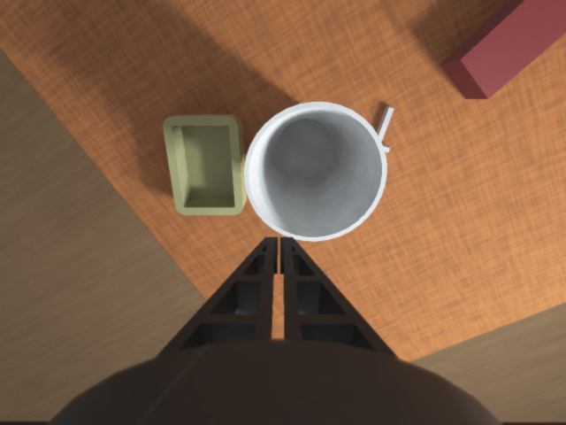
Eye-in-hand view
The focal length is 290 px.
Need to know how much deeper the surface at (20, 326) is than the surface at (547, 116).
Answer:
1187 mm.
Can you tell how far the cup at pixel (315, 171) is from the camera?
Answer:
295 mm.
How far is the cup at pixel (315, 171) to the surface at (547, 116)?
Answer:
225 mm.
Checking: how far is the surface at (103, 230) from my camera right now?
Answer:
1262 mm.
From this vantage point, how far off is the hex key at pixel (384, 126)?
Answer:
275 mm.
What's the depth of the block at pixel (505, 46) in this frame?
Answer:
227 mm.
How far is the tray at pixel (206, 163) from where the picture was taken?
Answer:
294 mm.
